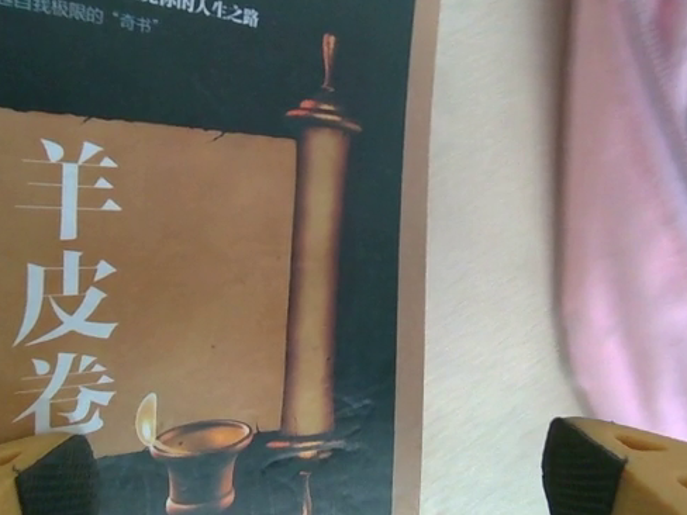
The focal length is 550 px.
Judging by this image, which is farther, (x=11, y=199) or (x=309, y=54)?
(x=309, y=54)

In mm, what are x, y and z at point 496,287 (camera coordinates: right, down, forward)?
(43, 8, 159)

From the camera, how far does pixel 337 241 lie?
0.115 metres

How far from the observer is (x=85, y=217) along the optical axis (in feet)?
0.288

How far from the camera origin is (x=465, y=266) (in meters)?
0.151

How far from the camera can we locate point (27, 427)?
0.086 meters

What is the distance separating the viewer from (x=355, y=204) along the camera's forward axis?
0.384ft

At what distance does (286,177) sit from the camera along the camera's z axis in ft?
0.351

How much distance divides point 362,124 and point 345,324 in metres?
0.043

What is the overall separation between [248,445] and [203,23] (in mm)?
80

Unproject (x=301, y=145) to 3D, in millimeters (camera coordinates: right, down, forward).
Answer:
(-8, -22, 108)

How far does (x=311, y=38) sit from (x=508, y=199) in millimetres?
77

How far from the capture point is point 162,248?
9.5 centimetres

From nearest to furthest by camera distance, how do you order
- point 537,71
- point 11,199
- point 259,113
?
point 11,199, point 259,113, point 537,71

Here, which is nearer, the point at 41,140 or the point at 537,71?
the point at 41,140

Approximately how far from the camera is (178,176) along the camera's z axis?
95 millimetres

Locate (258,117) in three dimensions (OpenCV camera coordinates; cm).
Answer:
(-1.6, -2.7, 10.3)

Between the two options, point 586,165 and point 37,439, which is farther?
point 586,165

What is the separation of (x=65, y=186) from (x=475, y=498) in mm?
144

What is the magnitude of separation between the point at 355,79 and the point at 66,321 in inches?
2.86

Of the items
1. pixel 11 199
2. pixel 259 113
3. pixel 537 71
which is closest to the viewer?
pixel 11 199

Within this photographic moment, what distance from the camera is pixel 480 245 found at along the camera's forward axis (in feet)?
0.502
